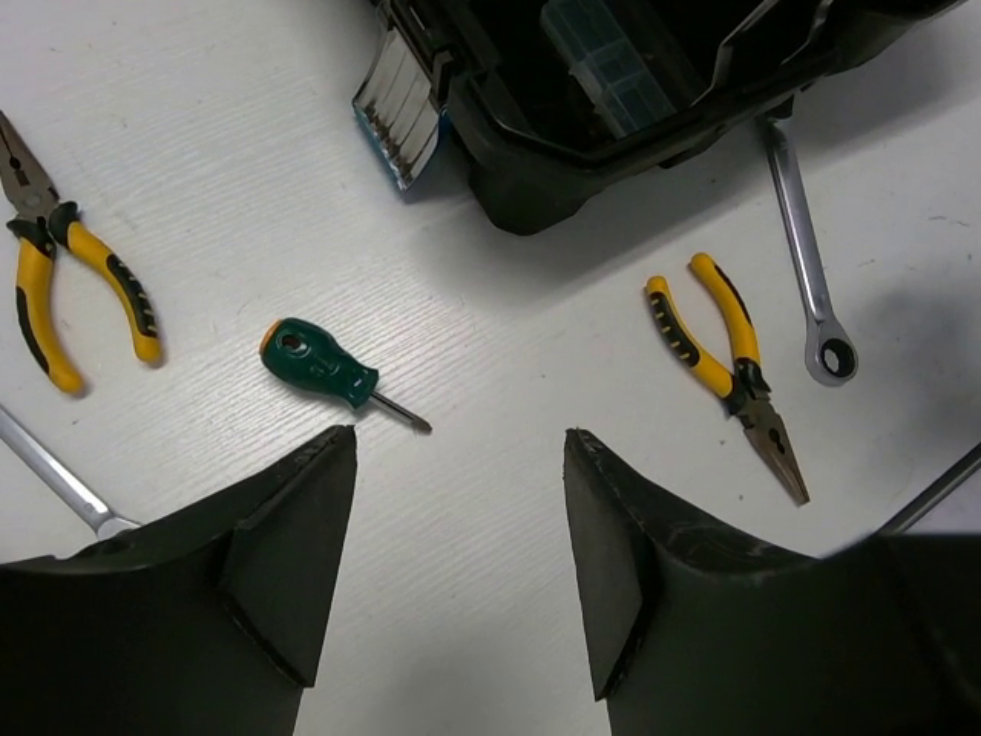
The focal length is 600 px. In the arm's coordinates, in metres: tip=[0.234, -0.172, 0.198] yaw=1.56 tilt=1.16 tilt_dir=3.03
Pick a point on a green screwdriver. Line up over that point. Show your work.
Green screwdriver: at (301, 353)
Where the gripper would land: (395, 492)
Error right in the picture ~ -0.053 m
Error up in the picture ~ 0.065 m
Picture right, in the arm's axes = (cos(yaw), sin(yaw)) = (cos(1.56), sin(1.56)) = (0.011, 1.000)
Picture up, in the arm's axes = (-sin(yaw), cos(yaw)) = (-1.000, 0.011)
Move = error right * picture right + error up * picture up = -0.053 * (0.011, 1.000) + 0.065 * (-1.000, 0.011) = (-0.066, -0.052) m
New position = tip + move = (0.234, -0.172) + (-0.066, -0.052) = (0.168, -0.224) m
Distance to move = sqrt((-0.066)**2 + (-0.052)**2) = 0.084 m
Lined up before the move (within 0.02 m)? 0.084 >= 0.02, so no
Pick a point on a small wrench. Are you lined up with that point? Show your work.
Small wrench: at (72, 491)
Where the gripper would land: (395, 492)
Error right in the picture ~ -0.159 m
Error up in the picture ~ -0.003 m
Picture right, in the arm's axes = (cos(yaw), sin(yaw)) = (cos(1.56), sin(1.56)) = (0.011, 1.000)
Picture up, in the arm's axes = (-sin(yaw), cos(yaw)) = (-1.000, 0.011)
Move = error right * picture right + error up * picture up = -0.159 * (0.011, 1.000) + (-0.003) * (-1.000, 0.011) = (0.001, -0.159) m
New position = tip + move = (0.234, -0.172) + (0.001, -0.159) = (0.235, -0.331) m
Distance to move = sqrt(0.001**2 + (-0.159)**2) = 0.159 m
Lined up (within 0.02 m)? 0.159 >= 0.02, so no
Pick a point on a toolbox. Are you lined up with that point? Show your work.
Toolbox: at (563, 98)
Where the gripper would land: (395, 492)
Error right in the picture ~ 0.094 m
Error up in the picture ~ 0.248 m
Picture right, in the arm's axes = (cos(yaw), sin(yaw)) = (cos(1.56), sin(1.56)) = (0.011, 1.000)
Picture up, in the arm's axes = (-sin(yaw), cos(yaw)) = (-1.000, 0.011)
Move = error right * picture right + error up * picture up = 0.094 * (0.011, 1.000) + 0.248 * (-1.000, 0.011) = (-0.247, 0.097) m
New position = tip + move = (0.234, -0.172) + (-0.247, 0.097) = (-0.013, -0.075) m
Distance to move = sqrt((-0.247)**2 + 0.097**2) = 0.265 m
Lined up (within 0.02 m)? 0.265 >= 0.02, so no
